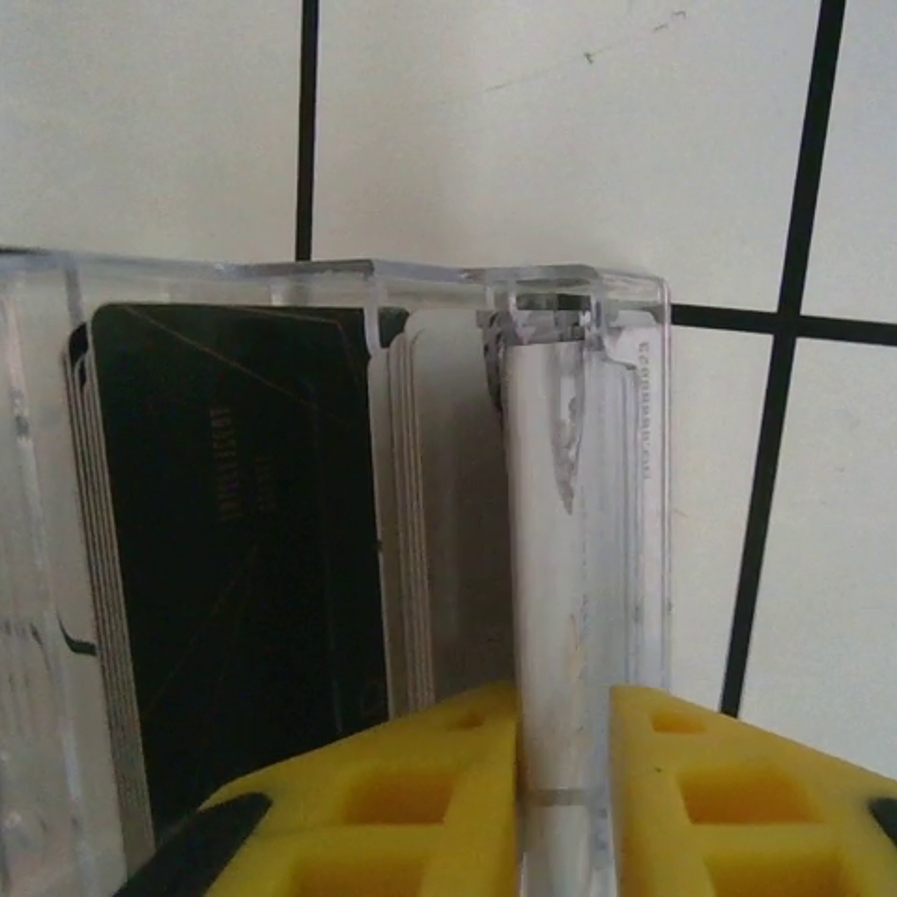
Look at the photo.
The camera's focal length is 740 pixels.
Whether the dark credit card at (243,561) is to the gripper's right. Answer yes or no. No.
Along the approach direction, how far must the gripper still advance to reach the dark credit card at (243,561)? 0.7 centimetres.
